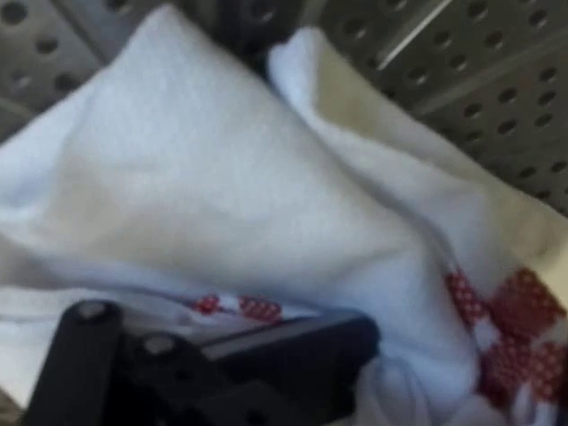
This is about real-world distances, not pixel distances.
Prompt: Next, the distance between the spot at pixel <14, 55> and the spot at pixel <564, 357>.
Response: about 11.2 centimeters

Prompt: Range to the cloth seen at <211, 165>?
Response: about 12.9 centimeters

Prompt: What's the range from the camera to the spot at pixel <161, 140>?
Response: about 12.6 centimeters

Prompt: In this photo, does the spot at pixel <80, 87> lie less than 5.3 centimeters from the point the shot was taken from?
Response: no

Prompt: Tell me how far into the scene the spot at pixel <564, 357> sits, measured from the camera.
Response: about 11.9 centimeters

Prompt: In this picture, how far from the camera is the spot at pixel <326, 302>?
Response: about 14.1 centimeters

